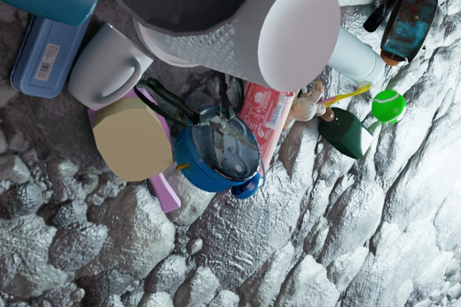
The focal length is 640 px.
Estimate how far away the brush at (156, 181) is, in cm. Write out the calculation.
Edges: (87, 107), (174, 210)
Physical size across the line of sight: about 17.9 cm
Size in the image = sqrt((174 - 87)^2 + (210 - 107)^2) = 135 px
Distance from the camera = focal length * physical size / size in the image = 640 * 17.9 / 135 = 84.9 cm
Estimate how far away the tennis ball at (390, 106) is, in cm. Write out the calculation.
Edges: (371, 106), (406, 106)
Physical size across the line of sight: about 6.6 cm
Size in the image = 406 - 371 = 35 px
Distance from the camera = focal length * physical size / size in the image = 640 * 6.6 / 35 = 120.7 cm
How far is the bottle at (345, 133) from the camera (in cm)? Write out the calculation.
Edges: (321, 120), (362, 156)
Physical size across the line of sight: about 10.0 cm
Size in the image = sqrt((362 - 321)^2 + (156 - 120)^2) = 55 px
Distance from the camera = focal length * physical size / size in the image = 640 * 10.0 / 55 = 116.4 cm
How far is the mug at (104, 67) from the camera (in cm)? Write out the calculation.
Edges: (130, 40), (81, 103)
Physical size across the line of sight: about 9.3 cm
Size in the image = sqrt((130 - 81)^2 + (103 - 40)^2) = 80 px
Distance from the camera = focal length * physical size / size in the image = 640 * 9.3 / 80 = 74.4 cm
